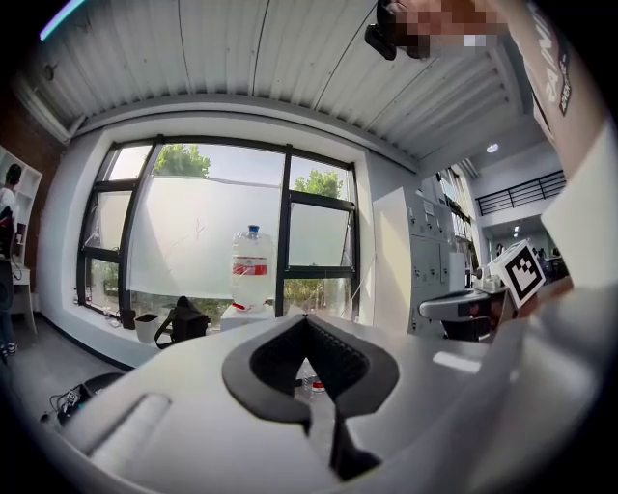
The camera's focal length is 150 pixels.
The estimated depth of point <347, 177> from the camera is 1.96 metres.
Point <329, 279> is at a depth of 1.72 metres.
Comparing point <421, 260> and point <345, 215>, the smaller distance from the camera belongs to point <421, 260>.
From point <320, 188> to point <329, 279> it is 1.14 metres.
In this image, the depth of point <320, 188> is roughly 1.77 metres.
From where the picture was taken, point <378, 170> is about 1.74 metres away.
